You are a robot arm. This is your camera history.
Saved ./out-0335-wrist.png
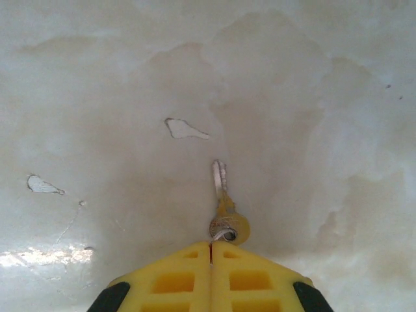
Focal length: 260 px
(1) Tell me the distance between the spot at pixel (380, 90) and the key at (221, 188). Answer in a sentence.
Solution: Measured point to point, the spot at pixel (380, 90) and the key at (221, 188) are 7.8 cm apart.
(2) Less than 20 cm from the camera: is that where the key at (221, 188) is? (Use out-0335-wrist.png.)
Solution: Yes
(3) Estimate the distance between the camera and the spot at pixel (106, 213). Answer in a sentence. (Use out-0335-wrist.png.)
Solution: The distance from the camera to the spot at pixel (106, 213) comes out to 9.3 cm.
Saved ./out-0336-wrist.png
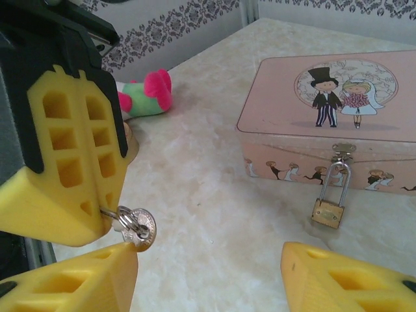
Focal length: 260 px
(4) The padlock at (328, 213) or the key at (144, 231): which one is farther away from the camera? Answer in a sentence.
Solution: Depth comparison of the padlock at (328, 213) and the key at (144, 231): the farther is the padlock.
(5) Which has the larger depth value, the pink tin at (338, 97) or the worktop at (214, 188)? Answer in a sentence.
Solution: Depth comparison of the pink tin at (338, 97) and the worktop at (214, 188): the farther is the worktop.
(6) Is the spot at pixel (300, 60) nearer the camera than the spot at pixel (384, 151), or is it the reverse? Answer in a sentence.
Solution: Between the spot at pixel (300, 60) and the spot at pixel (384, 151), the one that comes first in depth is the spot at pixel (384, 151).
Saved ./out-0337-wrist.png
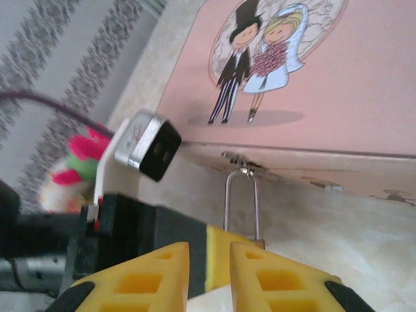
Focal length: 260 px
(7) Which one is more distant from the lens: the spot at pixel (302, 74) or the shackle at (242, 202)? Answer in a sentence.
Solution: Of the spot at pixel (302, 74) and the shackle at (242, 202), the one farther from the camera is the shackle at (242, 202).
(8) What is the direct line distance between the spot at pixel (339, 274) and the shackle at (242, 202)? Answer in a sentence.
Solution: The vector from the spot at pixel (339, 274) to the shackle at (242, 202) has a length of 10.3 cm.
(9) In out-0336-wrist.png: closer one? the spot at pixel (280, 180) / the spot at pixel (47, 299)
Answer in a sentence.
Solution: Between the spot at pixel (280, 180) and the spot at pixel (47, 299), the lens is nearest to the spot at pixel (47, 299).
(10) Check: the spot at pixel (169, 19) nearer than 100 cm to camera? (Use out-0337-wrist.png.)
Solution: Yes
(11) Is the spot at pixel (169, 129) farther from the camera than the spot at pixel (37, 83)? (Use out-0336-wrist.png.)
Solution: Yes
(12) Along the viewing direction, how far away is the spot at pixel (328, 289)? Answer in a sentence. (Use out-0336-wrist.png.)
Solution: From where the picture was taken, the spot at pixel (328, 289) is about 6.1 cm away.
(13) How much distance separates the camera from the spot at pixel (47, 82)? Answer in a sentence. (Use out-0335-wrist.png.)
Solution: The spot at pixel (47, 82) appears at a camera distance of 8.3 cm.
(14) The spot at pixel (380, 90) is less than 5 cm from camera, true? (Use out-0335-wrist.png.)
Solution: No
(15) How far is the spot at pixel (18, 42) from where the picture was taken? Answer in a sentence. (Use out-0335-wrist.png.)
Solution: From where the picture was taken, the spot at pixel (18, 42) is about 8.0 cm away.
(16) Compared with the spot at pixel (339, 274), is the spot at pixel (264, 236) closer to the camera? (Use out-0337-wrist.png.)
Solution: No
